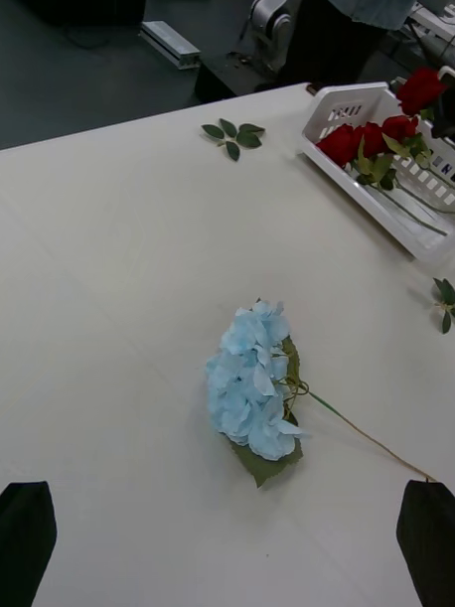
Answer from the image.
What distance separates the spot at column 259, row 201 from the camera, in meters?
Its depth is about 0.640 meters.
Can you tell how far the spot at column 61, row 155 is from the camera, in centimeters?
It's roughly 54.5 centimeters from the lens.
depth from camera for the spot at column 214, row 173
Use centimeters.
The camera is 64.0 centimeters from the spot at column 214, row 173.
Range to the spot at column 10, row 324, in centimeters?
Somewhere near 38.6 centimeters.
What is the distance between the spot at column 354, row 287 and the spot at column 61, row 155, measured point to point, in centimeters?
I'd say 46.9 centimeters.
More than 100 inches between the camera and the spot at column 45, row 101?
no
